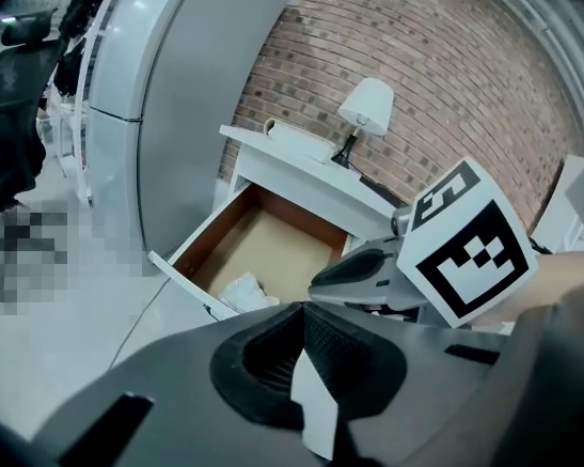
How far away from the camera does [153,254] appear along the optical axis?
201mm

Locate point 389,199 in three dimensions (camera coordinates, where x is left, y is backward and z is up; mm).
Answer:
(-198, -294, 69)

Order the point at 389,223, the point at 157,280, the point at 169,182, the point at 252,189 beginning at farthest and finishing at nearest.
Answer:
1. the point at 157,280
2. the point at 169,182
3. the point at 252,189
4. the point at 389,223

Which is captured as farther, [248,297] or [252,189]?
[252,189]

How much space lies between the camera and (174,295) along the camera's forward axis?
25.18 inches

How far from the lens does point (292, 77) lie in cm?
60.0

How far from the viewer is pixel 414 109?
1.733 ft

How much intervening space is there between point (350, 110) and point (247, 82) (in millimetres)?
607

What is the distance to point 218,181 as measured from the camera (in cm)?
94.2

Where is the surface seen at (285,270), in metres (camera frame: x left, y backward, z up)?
(0.016, -0.392, -0.092)

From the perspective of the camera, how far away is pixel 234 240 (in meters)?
0.400

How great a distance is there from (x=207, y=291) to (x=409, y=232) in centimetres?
37.3

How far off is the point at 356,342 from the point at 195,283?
1.194ft

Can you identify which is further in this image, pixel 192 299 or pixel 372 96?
pixel 192 299

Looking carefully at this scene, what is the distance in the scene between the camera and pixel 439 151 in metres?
0.577

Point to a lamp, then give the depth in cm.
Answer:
(365,105), 44.4 cm

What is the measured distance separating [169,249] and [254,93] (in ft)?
3.111

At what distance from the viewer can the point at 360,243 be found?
332 mm
